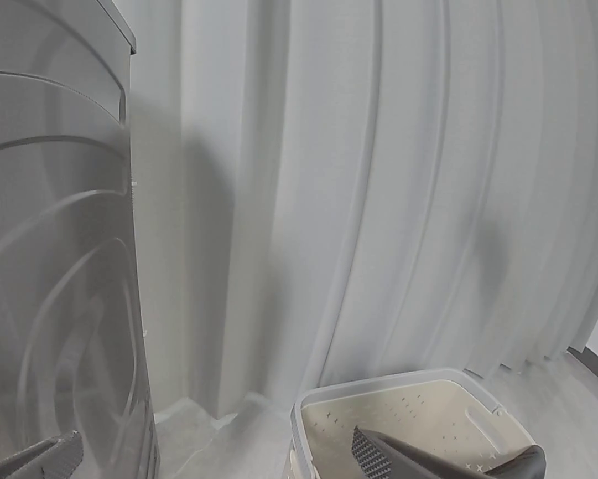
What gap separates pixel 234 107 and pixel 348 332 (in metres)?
0.607

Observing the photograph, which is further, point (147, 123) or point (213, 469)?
point (213, 469)

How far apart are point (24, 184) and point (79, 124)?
0.094m

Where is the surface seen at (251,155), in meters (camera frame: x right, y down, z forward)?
(-0.081, -0.154, 0.525)

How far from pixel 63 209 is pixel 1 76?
0.098 meters

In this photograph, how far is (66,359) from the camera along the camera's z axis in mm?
141

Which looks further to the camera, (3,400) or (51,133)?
(51,133)

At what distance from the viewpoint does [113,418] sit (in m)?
0.220

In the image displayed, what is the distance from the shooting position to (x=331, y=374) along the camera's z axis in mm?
811

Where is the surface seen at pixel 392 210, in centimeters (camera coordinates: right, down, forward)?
(21.5, -6.9, 68.2)

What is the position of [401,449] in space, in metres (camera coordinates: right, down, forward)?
(0.038, 0.066, 0.080)

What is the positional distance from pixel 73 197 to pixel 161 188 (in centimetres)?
36.2

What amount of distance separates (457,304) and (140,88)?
1.012 metres

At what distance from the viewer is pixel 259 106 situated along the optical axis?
0.517m

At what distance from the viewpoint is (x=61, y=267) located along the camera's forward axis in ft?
0.482

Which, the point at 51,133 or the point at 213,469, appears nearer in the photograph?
the point at 51,133

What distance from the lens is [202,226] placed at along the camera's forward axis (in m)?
0.556

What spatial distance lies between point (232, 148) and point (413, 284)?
1.979ft

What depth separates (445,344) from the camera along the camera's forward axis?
922 mm

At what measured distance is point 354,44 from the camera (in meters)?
0.532

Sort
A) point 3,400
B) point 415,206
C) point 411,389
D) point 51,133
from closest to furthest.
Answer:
point 3,400, point 51,133, point 411,389, point 415,206

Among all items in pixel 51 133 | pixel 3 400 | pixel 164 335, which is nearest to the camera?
pixel 3 400

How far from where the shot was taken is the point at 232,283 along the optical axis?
560mm
